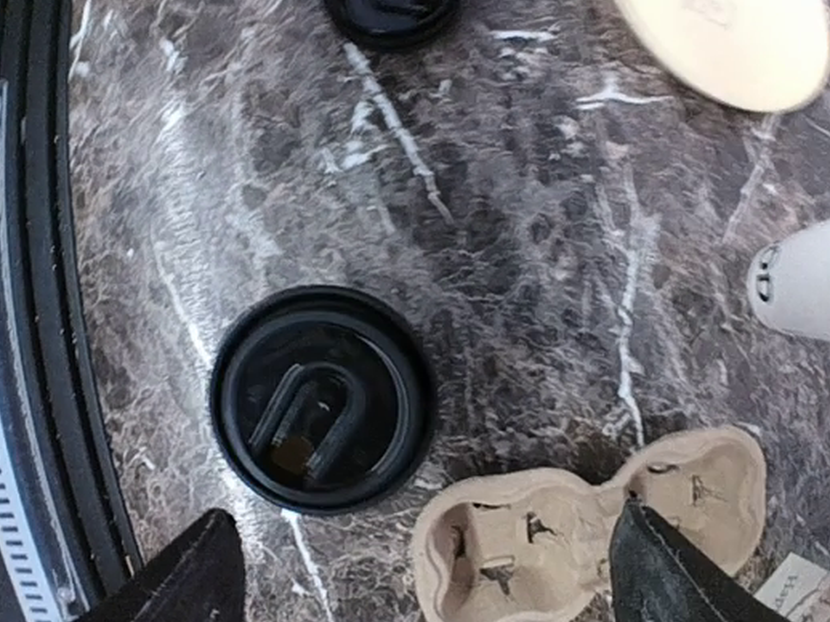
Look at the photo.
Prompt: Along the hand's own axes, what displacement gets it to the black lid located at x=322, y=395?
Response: Left: 3.7cm / down: 3.5cm / forward: 8.7cm.

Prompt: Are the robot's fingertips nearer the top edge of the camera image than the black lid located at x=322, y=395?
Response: No.

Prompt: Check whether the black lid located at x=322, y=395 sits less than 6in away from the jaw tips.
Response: Yes.

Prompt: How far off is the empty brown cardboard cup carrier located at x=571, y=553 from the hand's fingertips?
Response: 22.7cm.

